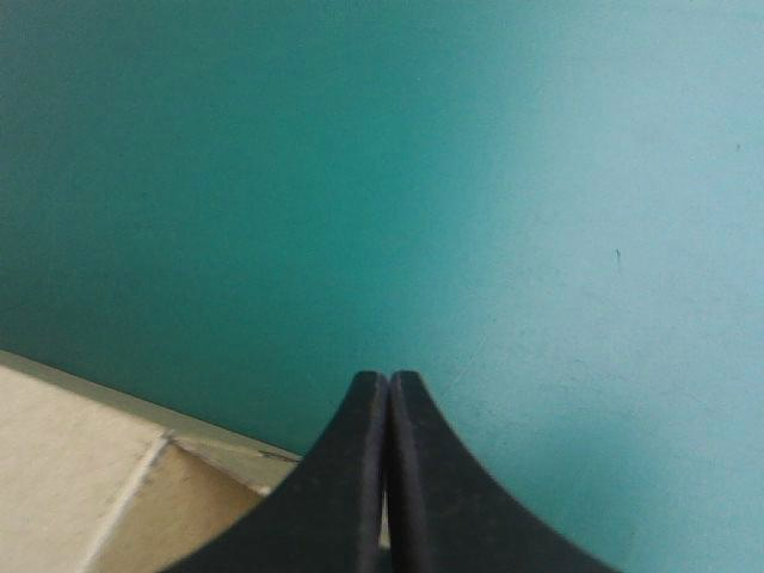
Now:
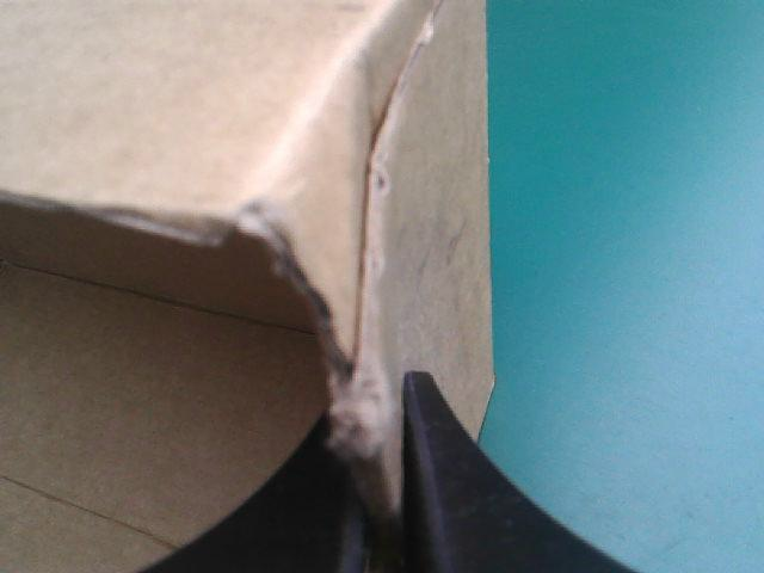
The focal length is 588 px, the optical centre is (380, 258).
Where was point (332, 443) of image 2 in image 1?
on the gripper
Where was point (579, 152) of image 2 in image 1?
[352, 152]
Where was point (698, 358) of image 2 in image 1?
[444, 287]
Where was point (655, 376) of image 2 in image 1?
[423, 307]
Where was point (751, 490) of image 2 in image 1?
[481, 359]
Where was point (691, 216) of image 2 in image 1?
[428, 186]
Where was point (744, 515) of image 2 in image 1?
[479, 375]
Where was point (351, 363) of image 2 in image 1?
moved
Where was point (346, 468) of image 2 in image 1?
on the gripper
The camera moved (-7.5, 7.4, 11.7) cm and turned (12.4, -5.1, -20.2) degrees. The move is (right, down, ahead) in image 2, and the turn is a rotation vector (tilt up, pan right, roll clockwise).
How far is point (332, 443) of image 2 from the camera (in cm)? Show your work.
Same point in image 1: it moves with the camera, so can't triangulate
Depth by eye ≈ 8.6 cm
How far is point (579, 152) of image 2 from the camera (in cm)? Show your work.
Same point in image 1: (352, 152)
Lens distortion: small
Without the rotation = (352, 152) rotated by (-12.4, 5.1, 20.2) degrees = (419, 284)
Shift in x = 419 - 579 = -160 px
Pixels from centre = 419 - 380 = 39 px
Depth = (focal length · move right - pixels from centre · move ahead) / shift = (588 · (-7.5) - 39 · 11.7) / (-160) = (-4410 - 456.3) / (-160) = -4866.3 / (-160) = 30.4 cm
